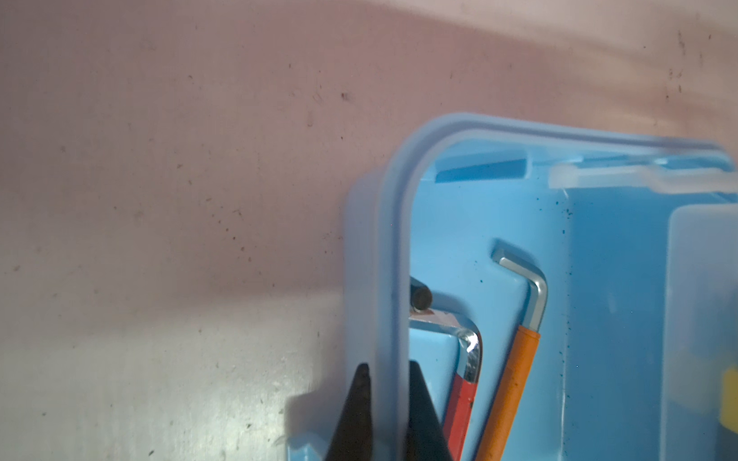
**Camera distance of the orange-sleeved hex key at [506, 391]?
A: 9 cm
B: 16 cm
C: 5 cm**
B: 16 cm

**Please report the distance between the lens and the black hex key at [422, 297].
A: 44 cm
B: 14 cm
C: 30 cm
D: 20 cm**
B: 14 cm

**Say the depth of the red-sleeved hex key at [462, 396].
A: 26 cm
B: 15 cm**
B: 15 cm

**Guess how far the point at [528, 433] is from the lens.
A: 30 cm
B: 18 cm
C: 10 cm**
B: 18 cm

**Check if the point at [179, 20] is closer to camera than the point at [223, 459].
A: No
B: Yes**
B: Yes

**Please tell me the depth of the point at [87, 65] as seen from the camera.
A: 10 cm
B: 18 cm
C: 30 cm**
A: 10 cm

